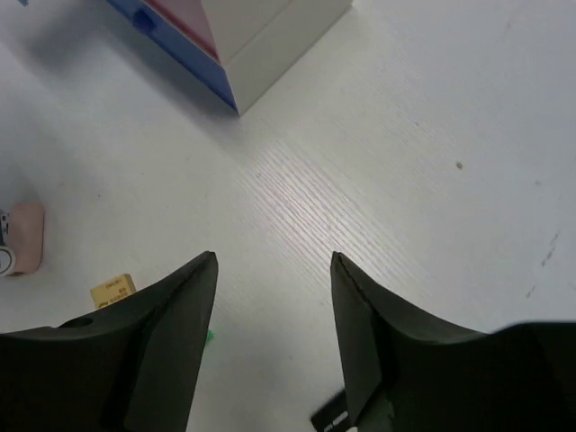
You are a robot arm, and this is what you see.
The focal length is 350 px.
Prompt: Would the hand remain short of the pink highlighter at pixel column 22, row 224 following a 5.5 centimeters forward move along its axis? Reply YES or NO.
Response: YES.

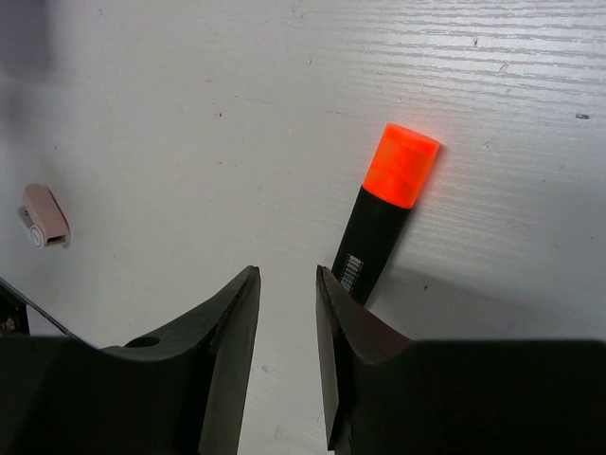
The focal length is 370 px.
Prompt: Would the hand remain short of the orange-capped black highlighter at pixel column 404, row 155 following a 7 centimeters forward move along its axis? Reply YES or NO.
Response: NO.

